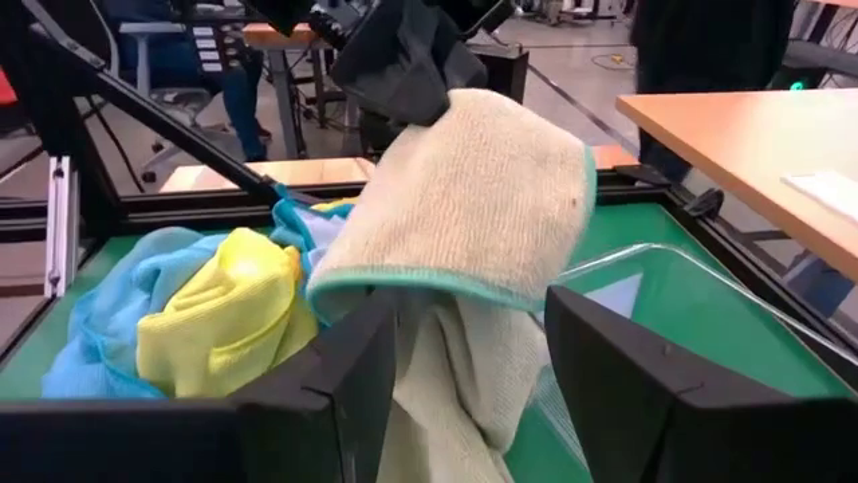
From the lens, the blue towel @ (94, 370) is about 0.33 meters away.
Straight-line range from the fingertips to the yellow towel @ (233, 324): 0.24 meters.
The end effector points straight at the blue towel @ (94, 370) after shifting 0.27 meters left and 0.15 meters down.
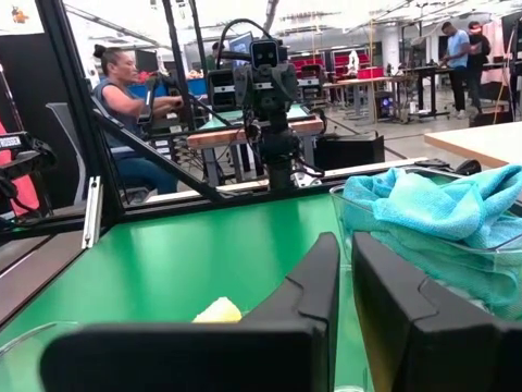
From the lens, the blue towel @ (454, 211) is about 0.32 meters away.
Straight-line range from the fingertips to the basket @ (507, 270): 0.27 meters.
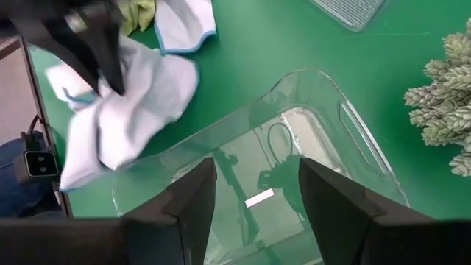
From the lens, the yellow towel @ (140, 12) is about 0.39 meters away.
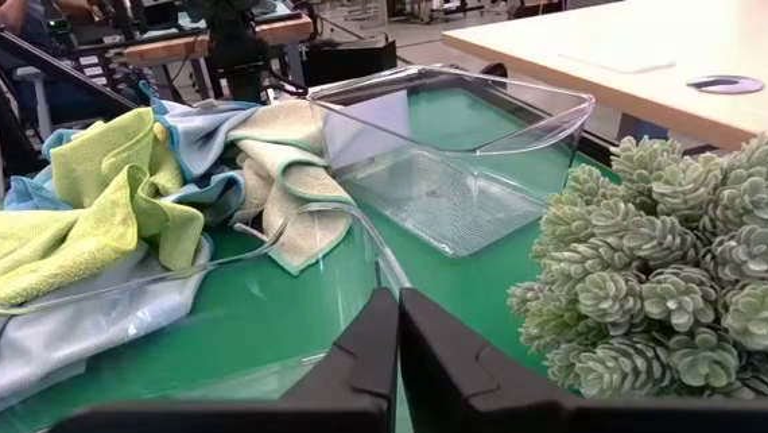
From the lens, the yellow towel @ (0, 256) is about 0.33 meters away.
